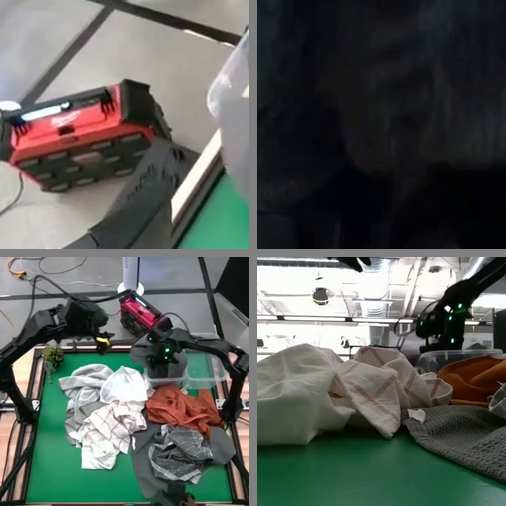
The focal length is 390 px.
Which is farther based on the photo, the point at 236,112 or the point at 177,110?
the point at 177,110

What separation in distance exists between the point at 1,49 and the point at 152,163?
163.0 cm

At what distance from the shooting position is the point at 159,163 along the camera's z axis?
34.46 inches

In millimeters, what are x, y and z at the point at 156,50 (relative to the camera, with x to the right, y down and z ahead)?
(160, -353, 1871)

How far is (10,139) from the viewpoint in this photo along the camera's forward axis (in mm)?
1358

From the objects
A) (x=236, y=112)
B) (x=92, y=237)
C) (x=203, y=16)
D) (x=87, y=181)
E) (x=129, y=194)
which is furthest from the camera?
(x=203, y=16)

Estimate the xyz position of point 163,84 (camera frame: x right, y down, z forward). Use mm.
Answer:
(181, -182, 1747)

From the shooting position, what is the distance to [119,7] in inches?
83.89

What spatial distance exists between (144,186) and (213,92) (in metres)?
0.46

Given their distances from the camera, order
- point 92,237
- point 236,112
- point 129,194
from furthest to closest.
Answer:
point 129,194
point 236,112
point 92,237

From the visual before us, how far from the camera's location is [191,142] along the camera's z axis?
153.4cm

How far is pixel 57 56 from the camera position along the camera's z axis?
2090 millimetres

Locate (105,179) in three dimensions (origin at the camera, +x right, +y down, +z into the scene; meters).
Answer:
(-0.065, 0.211, 1.535)

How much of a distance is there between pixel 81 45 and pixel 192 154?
53.47 inches

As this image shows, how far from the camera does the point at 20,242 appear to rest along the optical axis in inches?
62.03

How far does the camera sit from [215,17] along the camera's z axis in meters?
1.84

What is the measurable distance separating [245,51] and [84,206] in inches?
47.02

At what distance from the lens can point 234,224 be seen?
48.6 centimetres

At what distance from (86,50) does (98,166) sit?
31.33 inches

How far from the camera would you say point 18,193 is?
170.4 cm

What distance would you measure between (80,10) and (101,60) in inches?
17.02

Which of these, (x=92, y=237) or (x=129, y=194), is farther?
(x=129, y=194)

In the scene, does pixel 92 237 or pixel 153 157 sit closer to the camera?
pixel 92 237
